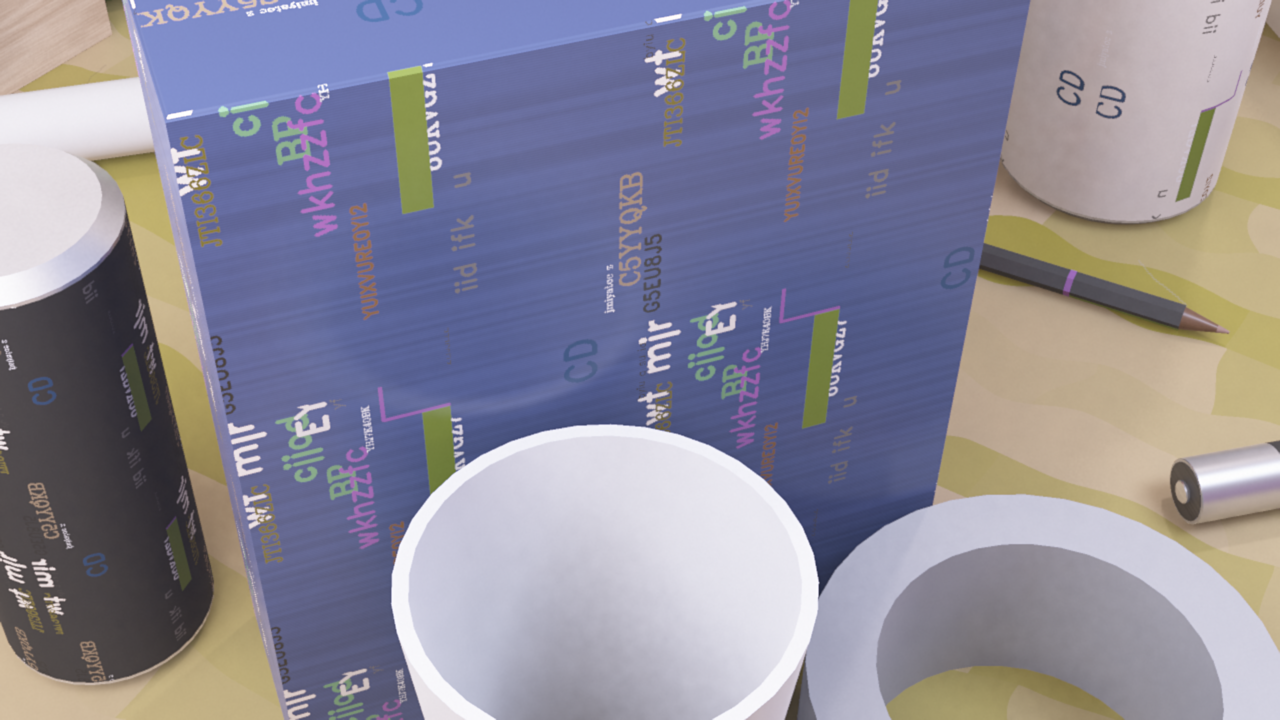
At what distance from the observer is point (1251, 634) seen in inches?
16.01

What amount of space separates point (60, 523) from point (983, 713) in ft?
0.74

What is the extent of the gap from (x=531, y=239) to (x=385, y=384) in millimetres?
41

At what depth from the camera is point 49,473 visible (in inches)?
15.45

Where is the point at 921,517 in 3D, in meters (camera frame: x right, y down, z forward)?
(0.067, 0.038, 0.430)

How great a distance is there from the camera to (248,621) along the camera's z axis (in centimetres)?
46.5

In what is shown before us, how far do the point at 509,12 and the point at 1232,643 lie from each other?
0.22 meters

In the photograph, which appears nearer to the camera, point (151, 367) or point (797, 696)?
point (151, 367)

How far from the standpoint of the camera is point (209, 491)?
497mm

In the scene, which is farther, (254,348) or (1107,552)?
(1107,552)

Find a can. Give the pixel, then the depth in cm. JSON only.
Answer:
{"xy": [87, 437], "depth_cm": 39.1}

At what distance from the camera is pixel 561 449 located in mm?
364

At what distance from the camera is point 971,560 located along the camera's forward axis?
426 mm

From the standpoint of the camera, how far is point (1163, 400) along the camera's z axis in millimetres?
528

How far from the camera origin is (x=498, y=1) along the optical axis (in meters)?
0.31

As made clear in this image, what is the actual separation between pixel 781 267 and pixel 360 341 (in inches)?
3.41

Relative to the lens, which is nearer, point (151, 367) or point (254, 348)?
point (254, 348)

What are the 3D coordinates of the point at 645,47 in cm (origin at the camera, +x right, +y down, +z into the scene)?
(0.1, -5.4, 31.3)
